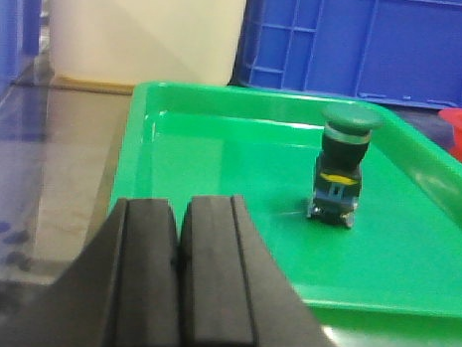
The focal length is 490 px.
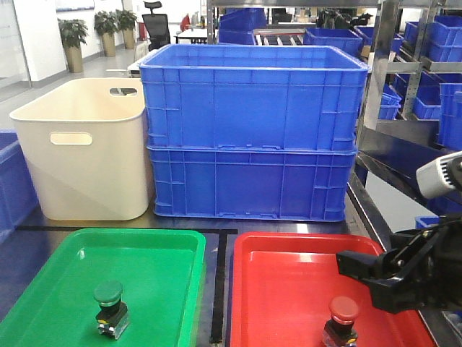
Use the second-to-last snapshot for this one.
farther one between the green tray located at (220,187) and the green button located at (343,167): green tray
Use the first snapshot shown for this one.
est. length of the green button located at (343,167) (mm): 80
